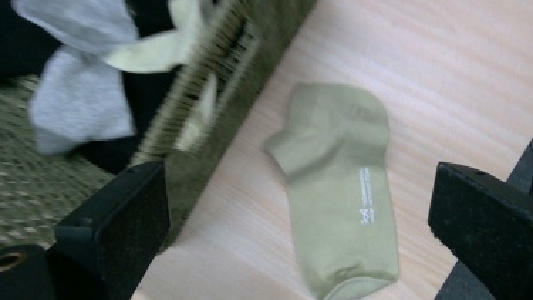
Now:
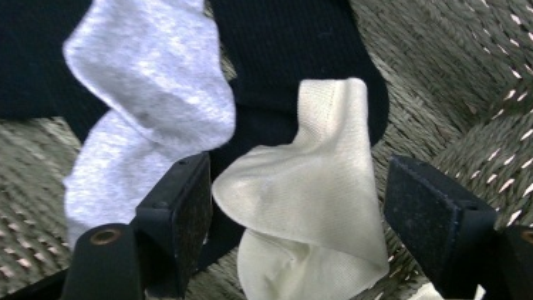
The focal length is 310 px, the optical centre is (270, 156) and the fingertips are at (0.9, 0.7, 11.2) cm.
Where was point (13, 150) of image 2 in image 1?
[6, 106]
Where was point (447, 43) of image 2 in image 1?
out of view
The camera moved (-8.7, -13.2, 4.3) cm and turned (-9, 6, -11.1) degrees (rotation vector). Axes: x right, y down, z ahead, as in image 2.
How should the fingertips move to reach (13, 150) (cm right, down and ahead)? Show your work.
Same point in image 1: (6, 106)
Lens distortion: small
Corrected for the turn = (6, 106) rotated by (9, -6, 11.1) degrees = (-51, -17)
Parallax in y = -17 - 150 = -167 px
Pixels from centre = -17 - 156 = -173 px
Depth = (focal length * move down - pixels from centre * move ahead) / parallax = (310 * (-13.2) - (-173) * 4.3) / (-167) = (-4092 - (-743.9)) / (-167) = -3348.1 / (-167) = 20.0 cm
Right of the camera: about -16.8 cm
Down from the camera: about -0.4 cm
From the fingertips = (right, down, depth) - fingertips = (-16.8, -0.4, 20.0) - (0.9, 0.7, 11.2) = (-17.7, -1.1, 8.8) cm
Would closing now pinch that exact spot? no
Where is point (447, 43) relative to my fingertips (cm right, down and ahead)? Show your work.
Same point in image 1: out of view, so can't triangulate
Depth by eye: about 17.2 cm
Right of the camera = (x - centre x) * depth / focal length = (447 - 270) * 17.2 / 310 = 9.8 cm
Down from the camera = (y - centre y) * depth / focal length = (43 - 156) * 17.2 / 310 = -6.3 cm
From the fingertips = (right, down, depth) - fingertips = (9.8, -6.3, 17.2) - (0.9, 0.7, 11.2) = (8.9, -7.0, 6.0) cm
Would closing now pinch that exact spot? no
